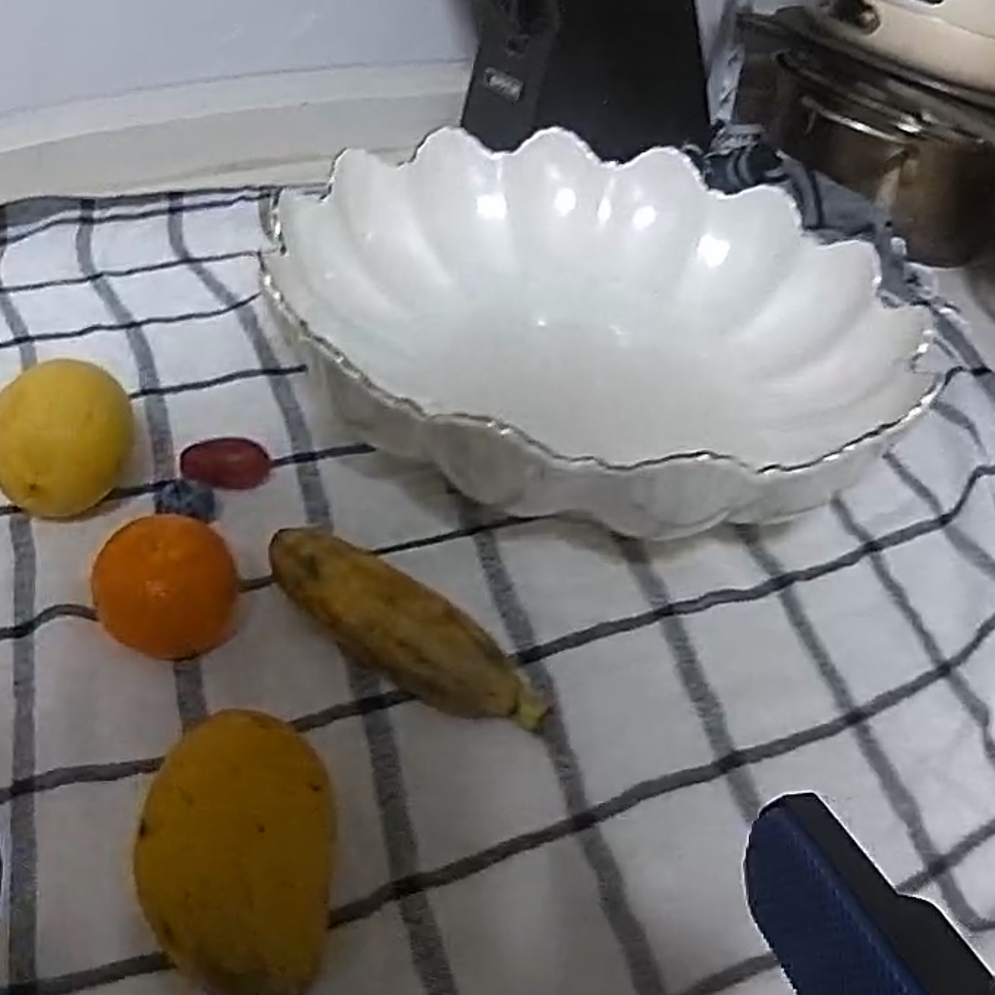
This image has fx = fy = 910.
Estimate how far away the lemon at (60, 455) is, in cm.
32.1
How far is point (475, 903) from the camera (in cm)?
22.5
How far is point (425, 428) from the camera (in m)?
0.279
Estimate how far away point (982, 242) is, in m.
0.534
